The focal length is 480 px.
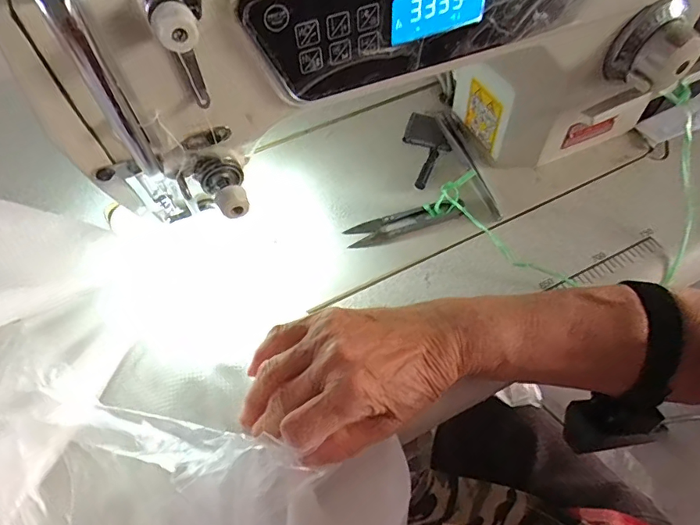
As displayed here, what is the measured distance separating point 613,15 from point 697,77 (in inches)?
4.23

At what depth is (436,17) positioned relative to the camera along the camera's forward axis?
25.5 cm

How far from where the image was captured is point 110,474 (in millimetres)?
282

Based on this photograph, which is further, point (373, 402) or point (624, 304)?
point (624, 304)

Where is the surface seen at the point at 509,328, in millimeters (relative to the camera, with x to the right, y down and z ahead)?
(101, 42, 296)

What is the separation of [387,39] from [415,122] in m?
0.196

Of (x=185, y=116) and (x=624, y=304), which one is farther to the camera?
(x=624, y=304)

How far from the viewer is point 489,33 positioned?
27.0 centimetres

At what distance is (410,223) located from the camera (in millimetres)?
388

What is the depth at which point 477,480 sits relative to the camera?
1.623 ft

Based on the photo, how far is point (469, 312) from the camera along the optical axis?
0.994ft

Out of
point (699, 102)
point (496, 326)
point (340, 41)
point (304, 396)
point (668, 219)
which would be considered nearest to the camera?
point (340, 41)

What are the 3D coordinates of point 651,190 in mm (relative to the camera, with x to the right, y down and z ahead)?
(254, -61, 388)

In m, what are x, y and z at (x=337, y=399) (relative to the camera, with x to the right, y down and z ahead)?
(-0.006, 0.073, 0.255)

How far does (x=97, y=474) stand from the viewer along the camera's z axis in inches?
11.03

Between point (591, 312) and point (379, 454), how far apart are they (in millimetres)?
166

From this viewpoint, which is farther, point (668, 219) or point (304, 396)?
point (668, 219)

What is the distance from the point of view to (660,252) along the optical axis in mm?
356

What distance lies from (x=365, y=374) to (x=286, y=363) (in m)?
0.052

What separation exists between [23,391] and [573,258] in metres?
0.373

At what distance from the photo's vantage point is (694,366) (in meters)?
0.300

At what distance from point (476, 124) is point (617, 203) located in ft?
0.443

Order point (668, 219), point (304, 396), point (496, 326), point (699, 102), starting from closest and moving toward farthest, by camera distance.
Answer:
point (304, 396)
point (496, 326)
point (668, 219)
point (699, 102)
